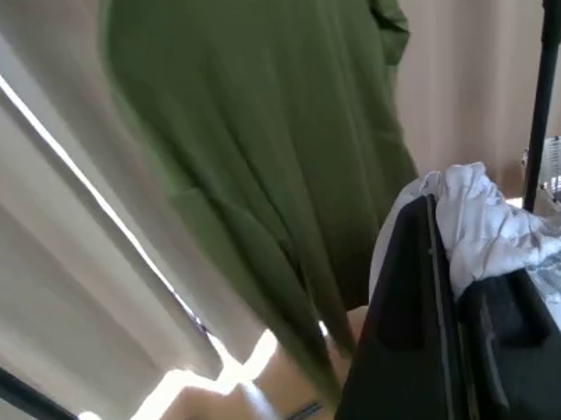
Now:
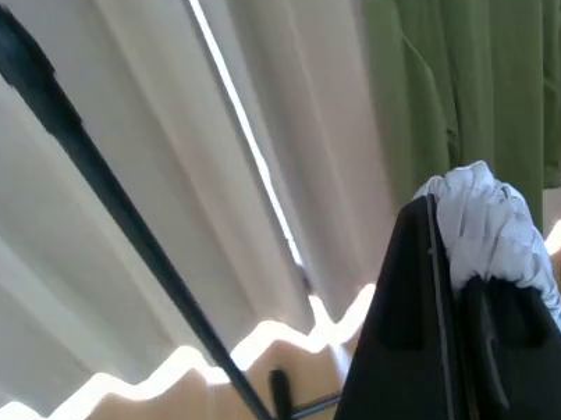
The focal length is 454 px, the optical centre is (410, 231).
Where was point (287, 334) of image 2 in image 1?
[195, 380]
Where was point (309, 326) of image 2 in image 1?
[216, 370]
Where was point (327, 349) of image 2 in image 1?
[239, 389]
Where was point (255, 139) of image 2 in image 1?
[114, 215]
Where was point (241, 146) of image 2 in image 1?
[100, 224]
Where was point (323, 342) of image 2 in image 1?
[233, 383]
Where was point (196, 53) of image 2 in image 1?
[25, 146]
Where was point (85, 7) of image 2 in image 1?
out of view
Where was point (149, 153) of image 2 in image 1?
out of view
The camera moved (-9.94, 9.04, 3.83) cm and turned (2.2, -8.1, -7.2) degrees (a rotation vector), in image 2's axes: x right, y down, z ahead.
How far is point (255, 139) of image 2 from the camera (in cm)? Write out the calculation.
Match in image 1: (114, 215)
Lens distortion: small
Corrected for the turn = (114, 215) rotated by (-2.2, 8.1, 7.2) degrees = (201, 203)
Parallax in y = 203 − 139 = 64 px
Pixels from centre = 203 − 231 = -28 px
Depth = (focal length × move down − pixels from centre × move ahead) ÷ parallax = (454 × 9.04 − (-28) × 3.83) ÷ 64 = (4104.16 − (-107.24)) ÷ 64 = 4211.4 ÷ 64 = 65.8 cm
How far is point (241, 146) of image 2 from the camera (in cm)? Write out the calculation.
Match in image 1: (100, 224)
Lens distortion: small
Corrected for the turn = (100, 224) rotated by (-2.2, 8.1, 7.2) degrees = (188, 209)
Parallax in y = 209 − 146 = 63 px
Pixels from centre = 209 − 231 = -22 px
Depth = (focal length × move down − pixels from centre × move ahead) ÷ parallax = (454 × 9.04 − (-22) × 3.83) ÷ 63 = (4104.16 − (-84.26)) ÷ 63 = 4188.42 ÷ 63 = 66.5 cm
